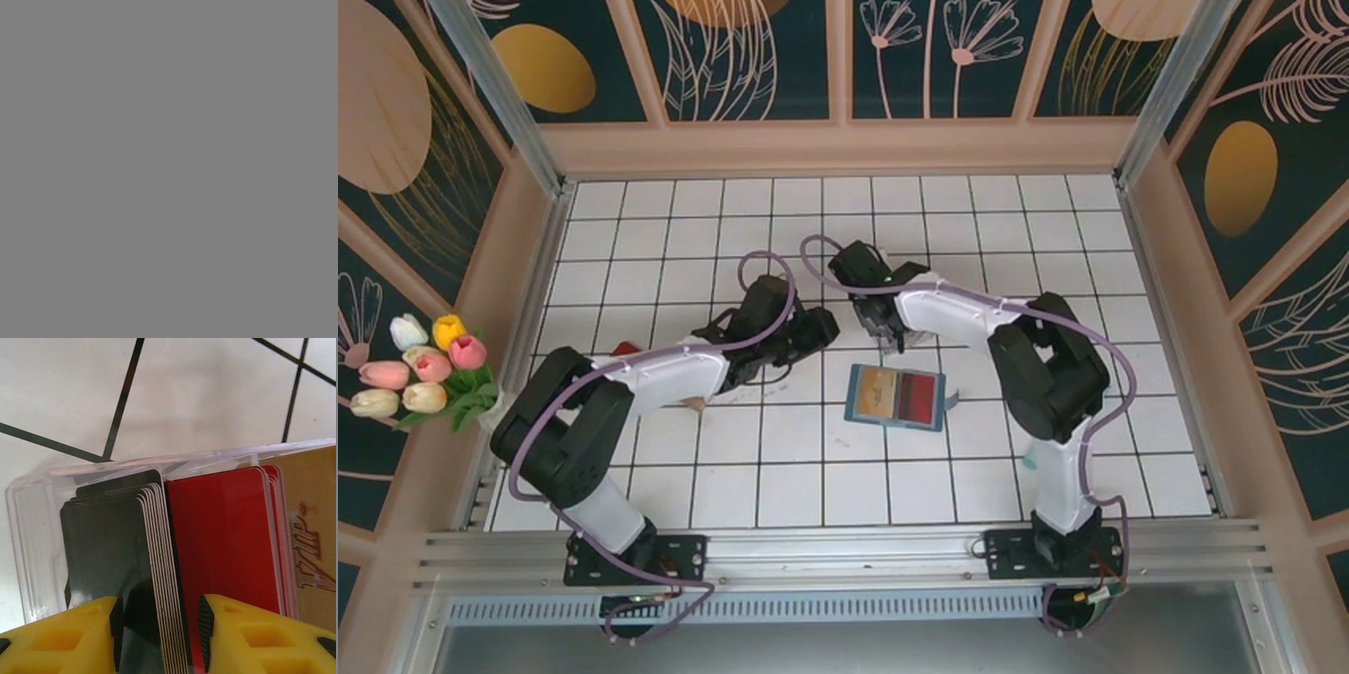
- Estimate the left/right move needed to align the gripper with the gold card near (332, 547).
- 5.8 cm right
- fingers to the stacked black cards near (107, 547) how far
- 2.8 cm
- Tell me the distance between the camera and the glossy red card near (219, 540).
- 9.3 cm
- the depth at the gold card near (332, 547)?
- 9.3 cm
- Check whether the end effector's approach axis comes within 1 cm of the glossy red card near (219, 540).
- no
